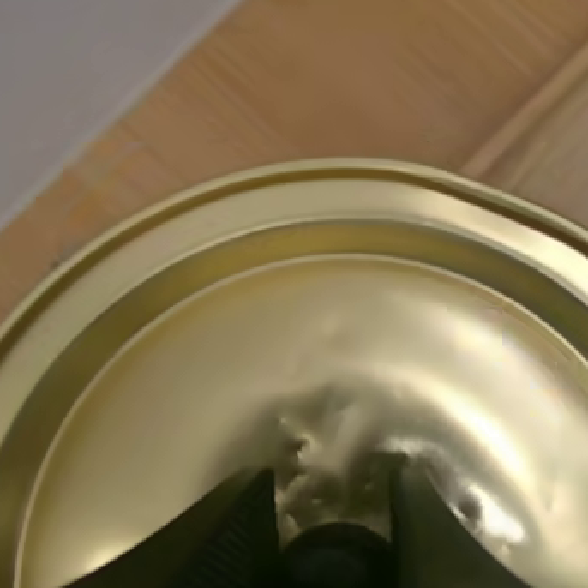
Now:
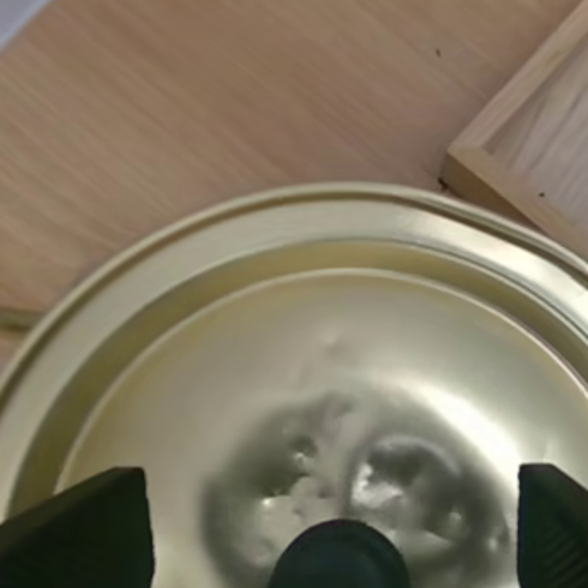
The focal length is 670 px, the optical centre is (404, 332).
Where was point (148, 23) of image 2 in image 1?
[248, 76]
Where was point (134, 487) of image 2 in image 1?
on the gripper
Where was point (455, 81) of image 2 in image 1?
[465, 126]
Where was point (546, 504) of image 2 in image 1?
on the gripper
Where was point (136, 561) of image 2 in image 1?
on the gripper
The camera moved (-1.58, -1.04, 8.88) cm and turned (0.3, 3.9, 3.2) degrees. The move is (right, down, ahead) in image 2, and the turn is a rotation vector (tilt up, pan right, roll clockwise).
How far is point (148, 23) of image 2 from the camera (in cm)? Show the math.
In image 1: (248, 76)
Lens distortion: small
Without the rotation = (248, 76) rotated by (-0.3, -3.9, -3.2) degrees = (185, 86)
Disparity in y = 86 - 23 = 63 px
Pixels from centre = 86 - 332 = -246 px
Depth = (focal length × move down - pixels from centre × move ahead) / disparity = (670 × (-1.04) - (-246) × 8.88) / 63 = (-696.8 - (-2184.48)) / 63 = 1487.68 / 63 = 23.6 cm
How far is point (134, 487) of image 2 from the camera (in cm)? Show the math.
In image 1: it moves with the camera, so can't triangulate
Estimated depth ≈ 11.7 cm
